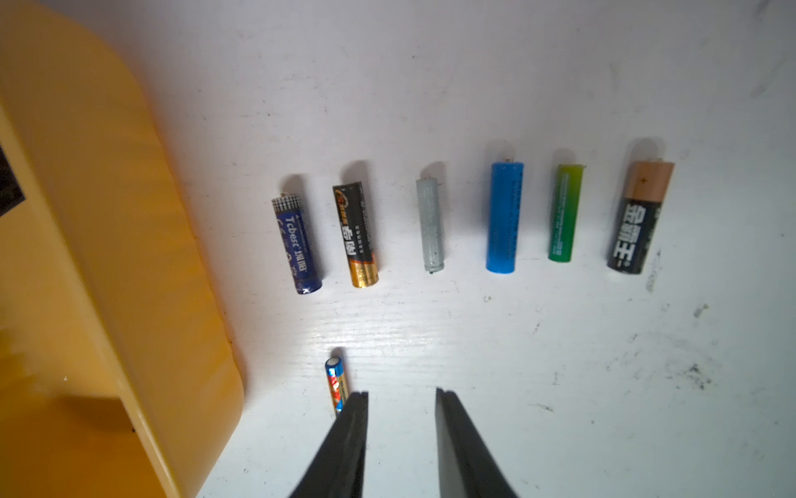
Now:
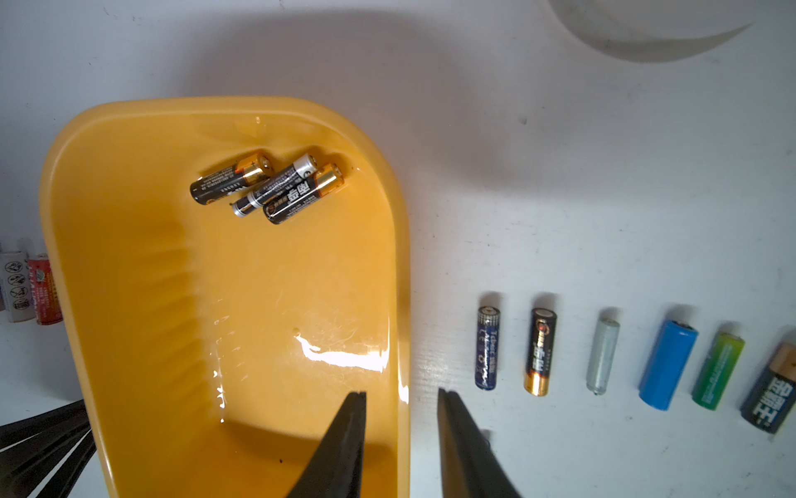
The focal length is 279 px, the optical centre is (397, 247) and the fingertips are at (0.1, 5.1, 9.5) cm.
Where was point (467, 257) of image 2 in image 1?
[250, 136]
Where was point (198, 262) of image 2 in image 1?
out of view
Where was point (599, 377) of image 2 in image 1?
[429, 251]
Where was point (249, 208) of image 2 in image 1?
out of view
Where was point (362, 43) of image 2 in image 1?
out of view
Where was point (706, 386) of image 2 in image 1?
[555, 235]
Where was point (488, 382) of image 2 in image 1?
[303, 284]
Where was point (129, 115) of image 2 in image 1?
out of view
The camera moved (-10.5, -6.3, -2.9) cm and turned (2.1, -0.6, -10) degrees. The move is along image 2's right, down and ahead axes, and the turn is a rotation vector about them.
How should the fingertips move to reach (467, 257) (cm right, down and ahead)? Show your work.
Match in image 1: (250, 136)
Lens distortion: small
Without the rotation = (250, 136) rotated by (-2.1, 0.6, 10) degrees = (276, 125)
Disparity in x = 276 − 467 = -191 px
Pixels from centre = 276 − 397 = -121 px
Depth = (focal length × move right − pixels from centre × move ahead) / disparity = (279 × (-10.5) − (-121) × (-2.9)) / (-191) = (-2929.5 − 350.9) / (-191) = -3280.4 / (-191) = 17.2 cm
Right of the camera = (x − centre x) × depth / focal length = (467 − 397) × 17.2 / 279 = 4.3 cm
Down from the camera = (y − centre y) × depth / focal length = (257 − 247) × 17.2 / 279 = 0.6 cm
Offset = (right, down, depth) − fingertips = (4.3, 0.6, 17.2) − (0.1, 5.1, 9.5) = (4.2, -4.5, 7.7) cm
Between the fingers? no
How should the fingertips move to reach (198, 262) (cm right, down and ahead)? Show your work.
Match in image 1: out of view, so can't triangulate
Depth ≈ 18.8 cm
Right of the camera = (x − centre x) × depth / focal length = (198 − 397) × 18.8 / 279 = -13.4 cm
Down from the camera = (y − centre y) × depth / focal length = (262 − 247) × 18.8 / 279 = 1.0 cm
Offset = (right, down, depth) − fingertips = (-13.4, 1.0, 18.8) − (0.1, 5.1, 9.5) = (-13.5, -4.1, 9.3) cm
Between the fingers? no
